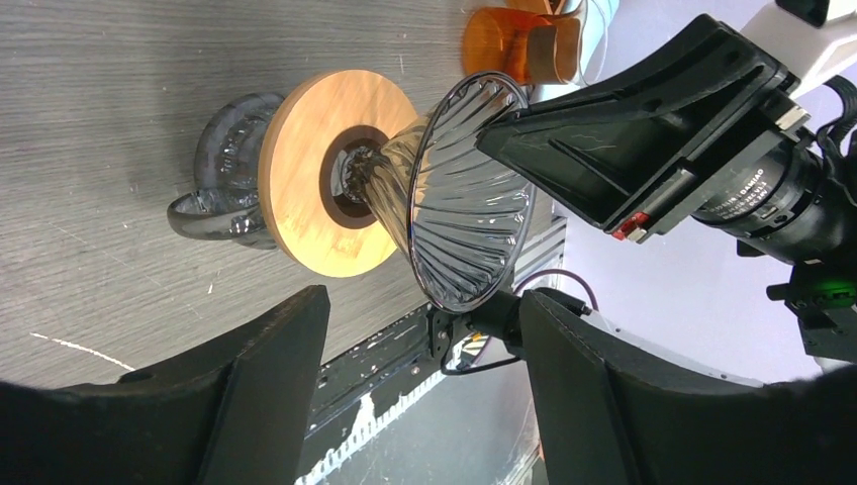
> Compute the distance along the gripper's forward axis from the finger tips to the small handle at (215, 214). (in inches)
3 inches
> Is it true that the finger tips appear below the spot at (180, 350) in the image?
no
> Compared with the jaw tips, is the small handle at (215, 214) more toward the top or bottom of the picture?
top
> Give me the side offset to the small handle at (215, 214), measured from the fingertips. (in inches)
4 inches to the left
